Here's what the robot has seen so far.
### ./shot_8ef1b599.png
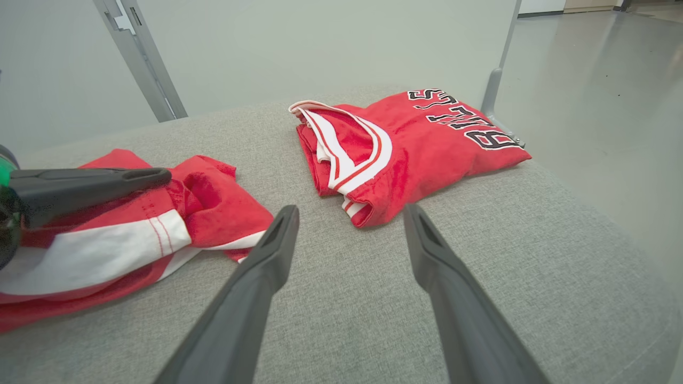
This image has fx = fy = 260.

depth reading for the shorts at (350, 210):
8 inches
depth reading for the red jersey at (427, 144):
9 inches
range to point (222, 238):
7 inches
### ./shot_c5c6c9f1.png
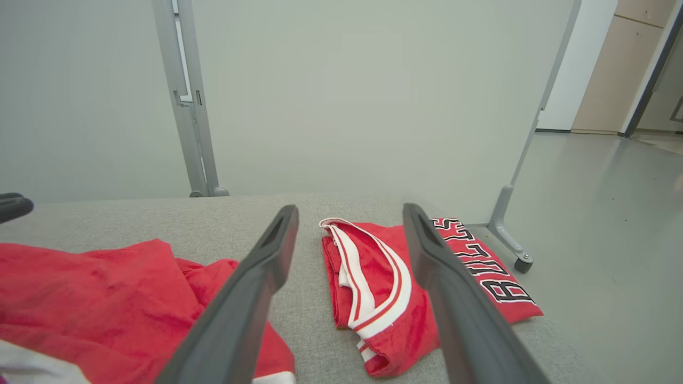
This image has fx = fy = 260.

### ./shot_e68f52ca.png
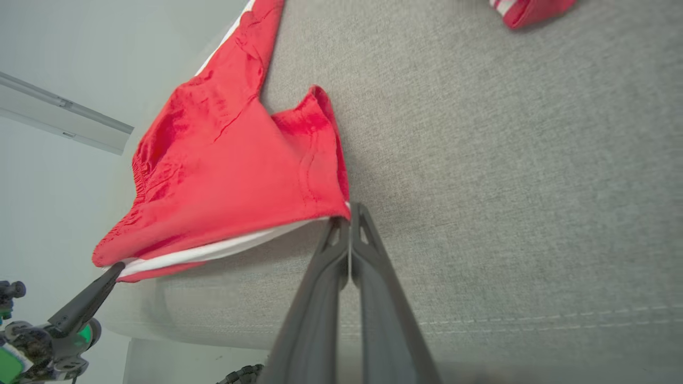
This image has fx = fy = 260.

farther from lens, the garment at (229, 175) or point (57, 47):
point (57, 47)
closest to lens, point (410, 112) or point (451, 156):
point (451, 156)
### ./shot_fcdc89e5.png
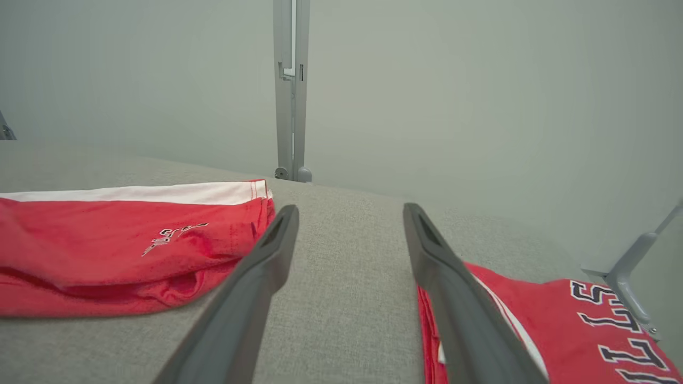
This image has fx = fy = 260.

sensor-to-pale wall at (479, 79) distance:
21 inches
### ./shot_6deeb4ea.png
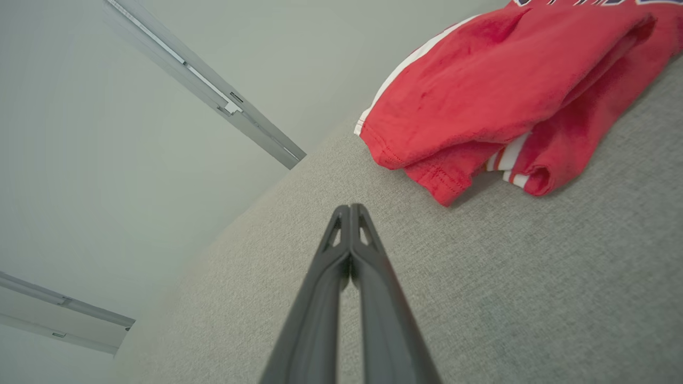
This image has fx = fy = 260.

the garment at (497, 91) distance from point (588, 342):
5 inches
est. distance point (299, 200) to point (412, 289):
8 inches
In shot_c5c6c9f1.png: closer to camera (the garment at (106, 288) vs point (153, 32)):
the garment at (106, 288)
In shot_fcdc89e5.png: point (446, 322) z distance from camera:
3 inches
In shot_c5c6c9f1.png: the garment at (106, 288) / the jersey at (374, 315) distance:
9 inches
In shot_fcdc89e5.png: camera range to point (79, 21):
24 inches
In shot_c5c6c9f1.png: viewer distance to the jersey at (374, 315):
9 inches
